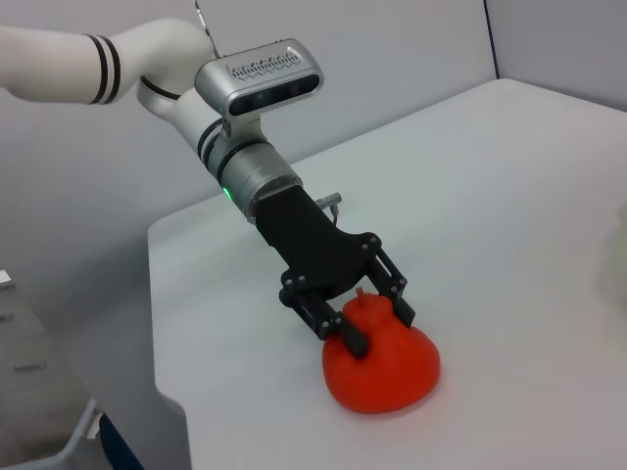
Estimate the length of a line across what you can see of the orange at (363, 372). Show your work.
Real span ≈ 7.4 cm
Endpoints: (337, 400), (407, 327)
Span in the image = sqrt((407 - 337)^2 + (400 - 327)^2) = 101 px
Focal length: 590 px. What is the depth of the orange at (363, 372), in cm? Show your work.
Distance from the camera = focal length * real span / span in the image = 590 * 7.4 / 101 = 43.2 cm
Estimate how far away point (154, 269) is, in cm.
73.9
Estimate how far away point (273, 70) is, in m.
0.450
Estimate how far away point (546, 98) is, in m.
0.818
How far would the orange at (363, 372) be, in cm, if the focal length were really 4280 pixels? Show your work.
Distance from the camera = focal length * real span / span in the image = 4280 * 7.4 / 101 = 313.6 cm
